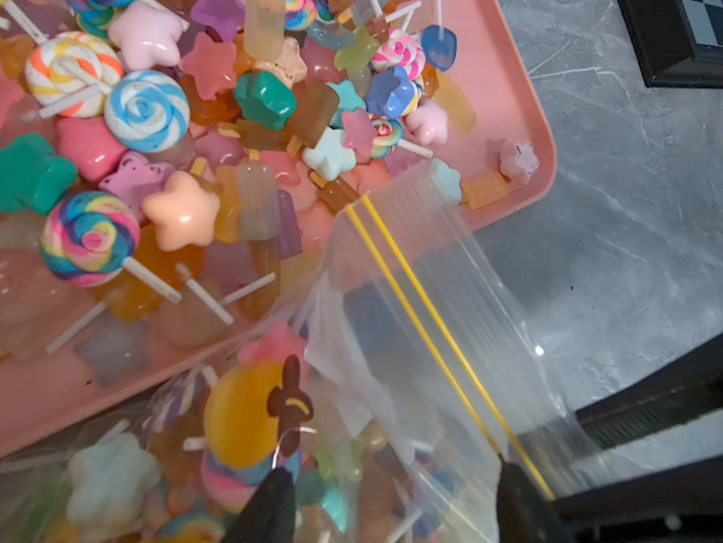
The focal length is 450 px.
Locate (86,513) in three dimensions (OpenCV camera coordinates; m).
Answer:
(-0.074, 0.061, 0.135)

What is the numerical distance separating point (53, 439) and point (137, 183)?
0.08 m

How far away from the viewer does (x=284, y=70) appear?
17.7 cm

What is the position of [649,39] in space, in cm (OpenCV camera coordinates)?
(23.0, -17.3, 32.6)

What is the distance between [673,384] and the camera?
111 millimetres

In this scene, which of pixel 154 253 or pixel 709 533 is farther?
pixel 154 253

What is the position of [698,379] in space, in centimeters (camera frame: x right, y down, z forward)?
(8.6, 2.6, 10.9)

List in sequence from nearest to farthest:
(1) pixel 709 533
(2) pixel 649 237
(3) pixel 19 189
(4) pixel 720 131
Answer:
(1) pixel 709 533 < (3) pixel 19 189 < (2) pixel 649 237 < (4) pixel 720 131

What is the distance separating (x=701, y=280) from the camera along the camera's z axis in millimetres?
317

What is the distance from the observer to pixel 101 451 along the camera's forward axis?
5.50 inches

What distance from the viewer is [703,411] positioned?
110 mm

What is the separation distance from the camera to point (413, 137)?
215 millimetres

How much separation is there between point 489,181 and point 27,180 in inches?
7.67

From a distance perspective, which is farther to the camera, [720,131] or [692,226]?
[720,131]

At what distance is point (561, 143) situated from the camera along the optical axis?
277 millimetres

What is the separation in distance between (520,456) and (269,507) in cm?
6.2

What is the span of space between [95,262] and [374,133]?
11.4 cm

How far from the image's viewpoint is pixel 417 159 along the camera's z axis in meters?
0.21

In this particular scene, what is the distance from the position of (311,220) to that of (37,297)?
93mm

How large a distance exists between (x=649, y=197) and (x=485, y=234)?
0.536 ft

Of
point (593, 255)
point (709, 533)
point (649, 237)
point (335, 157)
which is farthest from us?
point (649, 237)

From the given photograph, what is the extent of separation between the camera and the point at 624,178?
0.30m

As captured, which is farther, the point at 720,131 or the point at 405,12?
the point at 720,131
